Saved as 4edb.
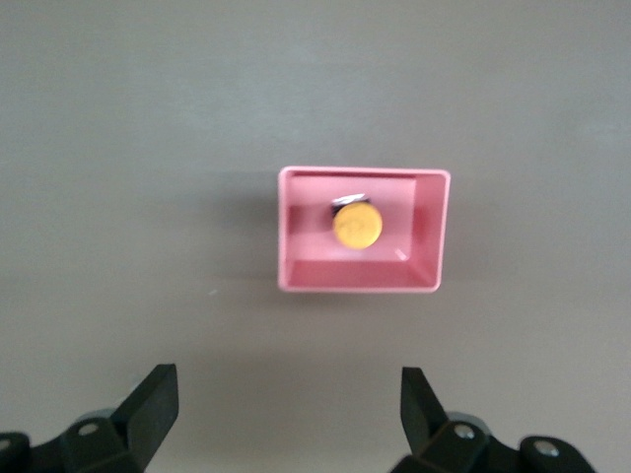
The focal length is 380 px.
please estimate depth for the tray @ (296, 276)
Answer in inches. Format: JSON {"result_in": 14.3}
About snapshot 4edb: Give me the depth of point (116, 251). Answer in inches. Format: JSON {"result_in": 15.5}
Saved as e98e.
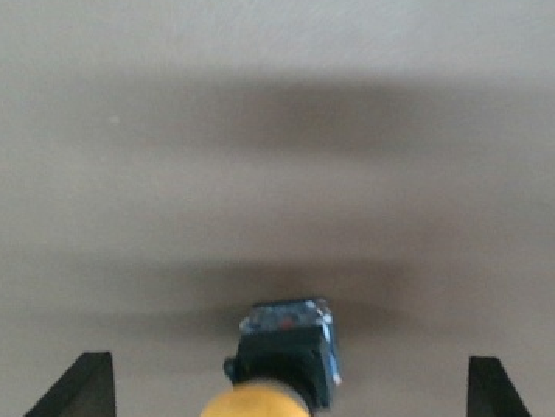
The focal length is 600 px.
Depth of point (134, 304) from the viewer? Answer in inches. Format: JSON {"result_in": 10.3}
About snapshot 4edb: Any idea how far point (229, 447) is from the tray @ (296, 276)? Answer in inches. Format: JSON {"result_in": 9.7}
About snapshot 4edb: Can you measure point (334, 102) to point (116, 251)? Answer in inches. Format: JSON {"result_in": 10.6}
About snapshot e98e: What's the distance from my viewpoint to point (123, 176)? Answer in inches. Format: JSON {"result_in": 9.8}
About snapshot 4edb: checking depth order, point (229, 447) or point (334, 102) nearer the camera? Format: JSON {"result": "point (334, 102)"}
